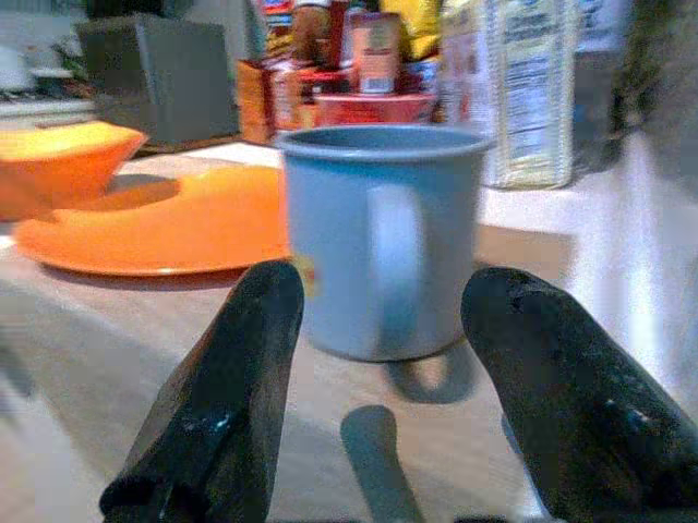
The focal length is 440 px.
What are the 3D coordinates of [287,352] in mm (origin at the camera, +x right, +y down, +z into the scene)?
(-12, 19, 85)

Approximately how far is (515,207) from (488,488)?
0.881 feet

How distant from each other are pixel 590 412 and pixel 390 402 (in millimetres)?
82

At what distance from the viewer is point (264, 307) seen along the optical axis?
79mm

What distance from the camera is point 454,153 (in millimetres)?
140

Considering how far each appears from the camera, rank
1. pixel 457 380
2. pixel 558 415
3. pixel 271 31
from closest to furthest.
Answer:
pixel 558 415 < pixel 457 380 < pixel 271 31

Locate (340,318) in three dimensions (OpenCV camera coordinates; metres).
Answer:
(-0.003, 0.021, 0.147)

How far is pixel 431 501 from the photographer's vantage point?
10.8 cm

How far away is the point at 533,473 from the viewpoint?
78 mm

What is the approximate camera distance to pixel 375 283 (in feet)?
0.454

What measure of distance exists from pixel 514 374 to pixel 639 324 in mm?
120

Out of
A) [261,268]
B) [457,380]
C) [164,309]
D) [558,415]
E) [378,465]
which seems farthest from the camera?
[164,309]

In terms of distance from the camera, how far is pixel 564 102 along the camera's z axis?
362mm

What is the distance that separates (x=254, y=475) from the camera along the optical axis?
0.209 ft

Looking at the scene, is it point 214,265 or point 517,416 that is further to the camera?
point 214,265

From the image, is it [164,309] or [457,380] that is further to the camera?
[164,309]

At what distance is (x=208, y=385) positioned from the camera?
62mm

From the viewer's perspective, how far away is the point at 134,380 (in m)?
0.174

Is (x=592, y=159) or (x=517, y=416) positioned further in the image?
(x=592, y=159)

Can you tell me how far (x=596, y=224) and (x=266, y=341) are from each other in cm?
27.8

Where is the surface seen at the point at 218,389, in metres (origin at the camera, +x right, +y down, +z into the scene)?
(-0.018, 0.019, 0.062)

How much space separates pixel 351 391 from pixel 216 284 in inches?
3.97

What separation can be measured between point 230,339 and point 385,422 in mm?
76
